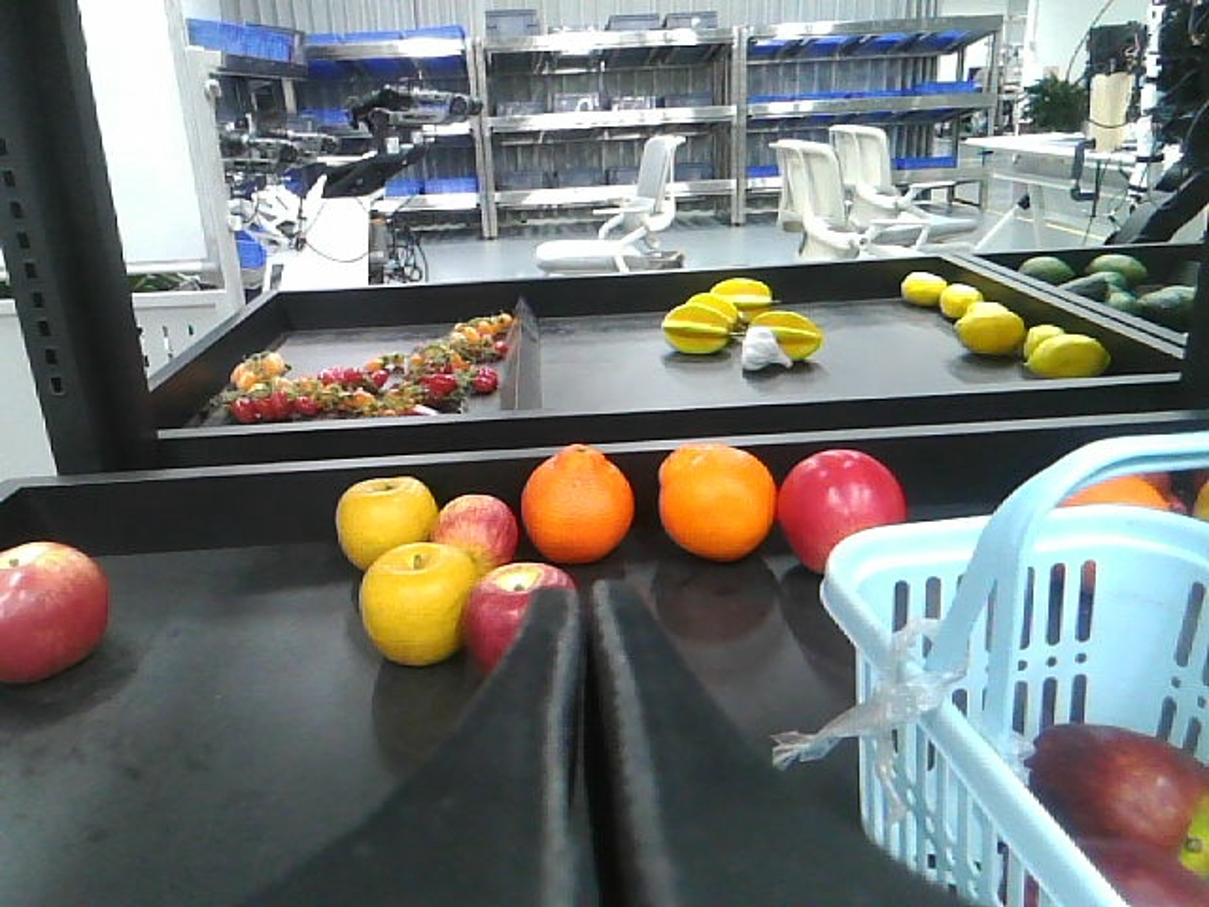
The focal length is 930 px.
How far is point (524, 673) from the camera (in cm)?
9.3
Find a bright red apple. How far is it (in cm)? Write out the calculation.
Position in the image: (51, 586)
Edges: (54, 543), (54, 673)
Span in the image = 673 − 543 = 130 px
Physical span ≈ 8.5 cm
Distance = focal length × physical span ÷ span in the image = 930 × 8.5 ÷ 130 = 60.8 cm
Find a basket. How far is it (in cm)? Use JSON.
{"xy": [1077, 609], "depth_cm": 48.0}
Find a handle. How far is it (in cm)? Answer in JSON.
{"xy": [996, 571], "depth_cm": 30.7}
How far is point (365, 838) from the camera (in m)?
0.067
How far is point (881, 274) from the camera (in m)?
1.585
